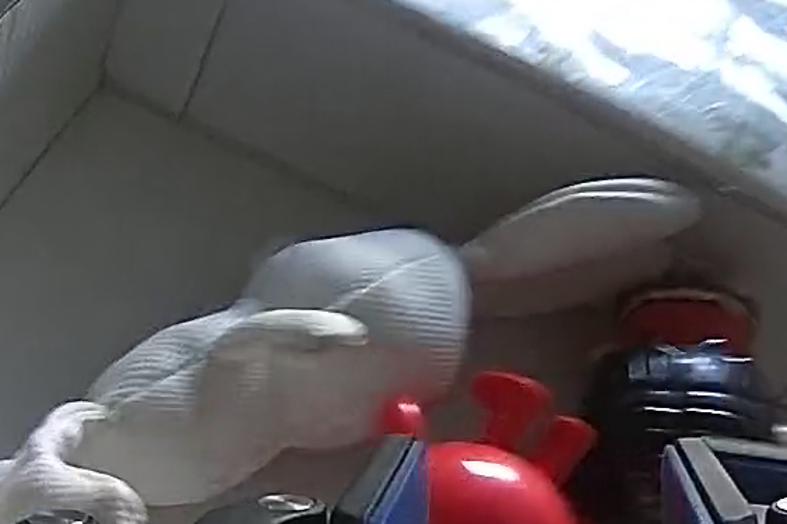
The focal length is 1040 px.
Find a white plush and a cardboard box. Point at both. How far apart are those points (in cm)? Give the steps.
White plush: pixel (350, 323), depth ≈ 22.0 cm
Cardboard box: pixel (157, 102), depth ≈ 29.5 cm
Gap in the image plane ≈ 9.4 cm
Depth gap = 29.5 − 22.0 = 7.5 cm
Straight-line distance = √(gap in the image plane² + depth gap²) = √(9.4² + 7.5²) = 12.0 cm
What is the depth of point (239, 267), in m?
0.275
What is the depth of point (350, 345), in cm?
22.1
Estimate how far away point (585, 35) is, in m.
0.436
